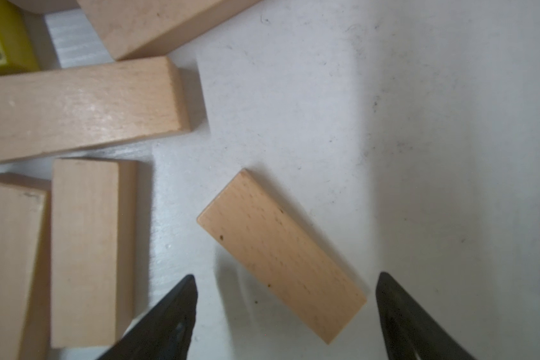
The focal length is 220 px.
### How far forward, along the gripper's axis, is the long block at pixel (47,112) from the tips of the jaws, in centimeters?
about 2.6 centimeters

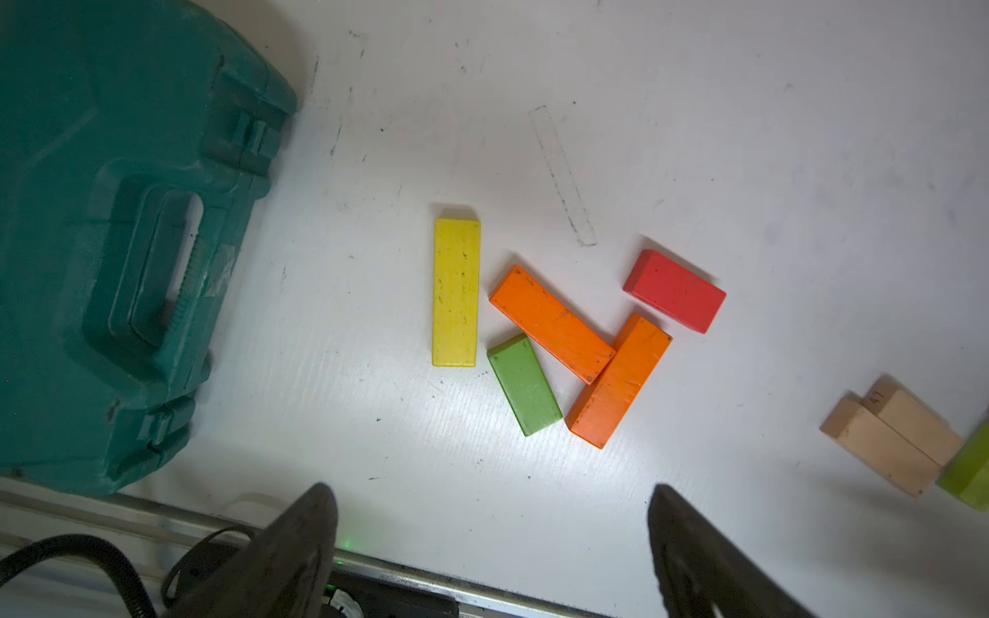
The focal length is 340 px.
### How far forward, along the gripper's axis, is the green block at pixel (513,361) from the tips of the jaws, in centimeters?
about 12.7 centimeters

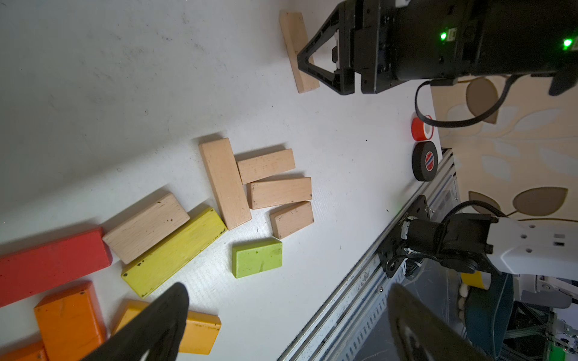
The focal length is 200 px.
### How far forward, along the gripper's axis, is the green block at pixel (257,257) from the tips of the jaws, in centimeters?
about 10.8 centimeters

